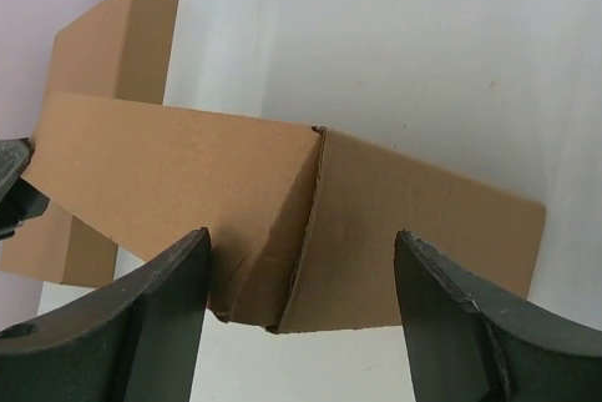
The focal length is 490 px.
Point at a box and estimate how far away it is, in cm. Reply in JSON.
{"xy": [303, 205], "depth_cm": 14.0}
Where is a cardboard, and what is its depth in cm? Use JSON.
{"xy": [111, 53], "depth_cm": 58.6}
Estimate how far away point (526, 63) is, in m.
0.287
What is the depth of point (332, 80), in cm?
40.3
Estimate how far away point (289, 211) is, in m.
0.138
